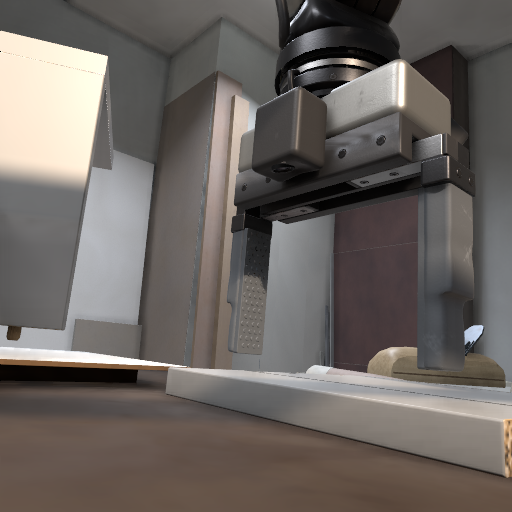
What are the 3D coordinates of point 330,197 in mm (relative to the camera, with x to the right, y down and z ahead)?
(40, -31, 240)

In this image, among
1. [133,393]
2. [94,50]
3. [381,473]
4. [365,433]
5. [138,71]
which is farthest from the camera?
[138,71]

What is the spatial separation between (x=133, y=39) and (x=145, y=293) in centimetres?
136.1

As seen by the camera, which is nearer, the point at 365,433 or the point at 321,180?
the point at 365,433

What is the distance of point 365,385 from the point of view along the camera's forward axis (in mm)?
242

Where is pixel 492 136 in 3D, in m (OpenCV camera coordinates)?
(1.152, -0.582, 2.180)

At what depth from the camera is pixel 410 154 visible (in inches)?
7.44

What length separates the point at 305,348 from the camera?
232.7 centimetres

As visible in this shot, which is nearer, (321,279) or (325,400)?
(325,400)

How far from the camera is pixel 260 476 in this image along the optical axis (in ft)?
0.355

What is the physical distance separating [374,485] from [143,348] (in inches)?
83.42

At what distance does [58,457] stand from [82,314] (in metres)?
2.035

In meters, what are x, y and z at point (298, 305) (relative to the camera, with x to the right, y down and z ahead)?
(0.221, 0.257, 2.326)

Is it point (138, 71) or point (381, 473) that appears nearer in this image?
point (381, 473)

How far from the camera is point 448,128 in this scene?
0.215m

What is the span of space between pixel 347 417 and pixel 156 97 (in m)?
2.532

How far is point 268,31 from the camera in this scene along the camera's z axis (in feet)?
7.414

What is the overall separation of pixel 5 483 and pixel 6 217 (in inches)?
9.87

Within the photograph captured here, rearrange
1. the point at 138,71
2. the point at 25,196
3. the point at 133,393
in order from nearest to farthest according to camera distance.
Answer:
the point at 133,393
the point at 25,196
the point at 138,71

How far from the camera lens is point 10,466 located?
3.94 inches

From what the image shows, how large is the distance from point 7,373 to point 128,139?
220.8cm

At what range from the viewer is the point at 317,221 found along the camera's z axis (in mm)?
2498

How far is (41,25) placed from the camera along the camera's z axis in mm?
2080
